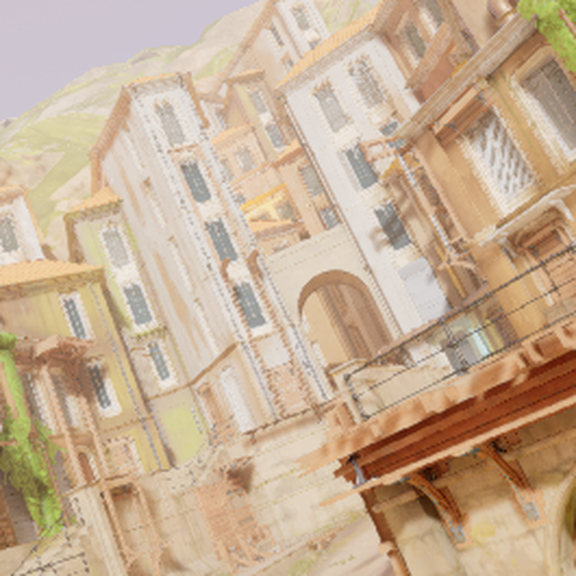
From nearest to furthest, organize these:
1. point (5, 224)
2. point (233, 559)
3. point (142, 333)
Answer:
point (233, 559)
point (142, 333)
point (5, 224)

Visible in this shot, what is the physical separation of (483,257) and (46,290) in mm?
22358

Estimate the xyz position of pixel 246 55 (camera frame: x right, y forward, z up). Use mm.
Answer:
(-4194, 67679, 22305)

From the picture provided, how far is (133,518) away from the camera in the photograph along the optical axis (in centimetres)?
2316

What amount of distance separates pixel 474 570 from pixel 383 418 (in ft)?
8.03

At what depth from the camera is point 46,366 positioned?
31.2 m

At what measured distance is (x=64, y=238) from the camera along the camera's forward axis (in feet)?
178

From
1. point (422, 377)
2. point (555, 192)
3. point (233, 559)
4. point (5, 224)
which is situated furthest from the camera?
point (5, 224)

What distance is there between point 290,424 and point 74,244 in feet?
67.6

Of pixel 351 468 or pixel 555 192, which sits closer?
pixel 351 468

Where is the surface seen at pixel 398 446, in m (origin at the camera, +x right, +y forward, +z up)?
(1.50, 9.67, -2.20)

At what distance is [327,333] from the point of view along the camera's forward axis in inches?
1894

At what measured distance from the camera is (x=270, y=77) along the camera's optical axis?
65746mm

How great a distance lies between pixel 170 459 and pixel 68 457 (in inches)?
296

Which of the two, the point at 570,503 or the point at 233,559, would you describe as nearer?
the point at 570,503

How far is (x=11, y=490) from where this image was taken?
85.5 ft

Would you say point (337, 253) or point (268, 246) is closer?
point (337, 253)

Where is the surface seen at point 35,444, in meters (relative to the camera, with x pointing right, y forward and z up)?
(-10.46, 27.81, -6.47)

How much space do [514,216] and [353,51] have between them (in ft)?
68.5

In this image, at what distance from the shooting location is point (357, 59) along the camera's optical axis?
3895 cm

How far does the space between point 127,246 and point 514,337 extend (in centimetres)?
2239

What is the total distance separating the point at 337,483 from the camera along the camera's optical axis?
3105 cm

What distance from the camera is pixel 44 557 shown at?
20.7 meters
